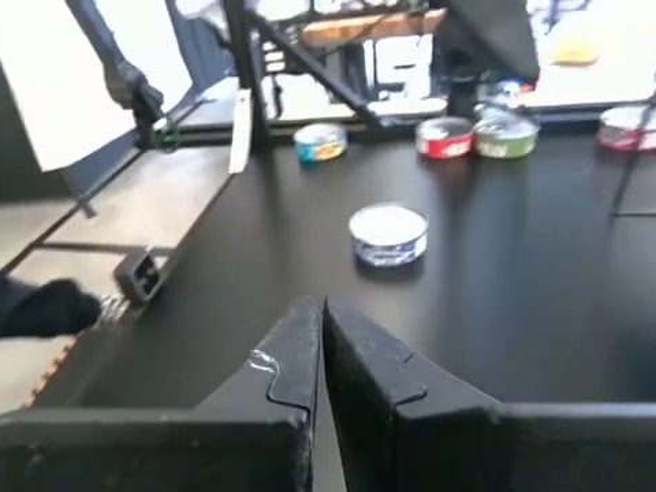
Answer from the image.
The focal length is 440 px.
**Say the depth of point x=86, y=342.
[A] 26.4 cm
[B] 43.9 cm**
B

**What's the camera's distance to point x=265, y=122?
[A] 48.7 cm
[B] 80.9 cm**
B

**Estimate the true distance between point x=111, y=457 and point x=108, y=357.
[A] 129.1 cm
[B] 90.6 cm
[C] 44.5 cm
[D] 63.5 cm**
C

**At what distance from the camera does point x=492, y=130 appear?
[A] 31.1 cm
[B] 66.6 cm
[C] 305.7 cm
[D] 142.7 cm**
B

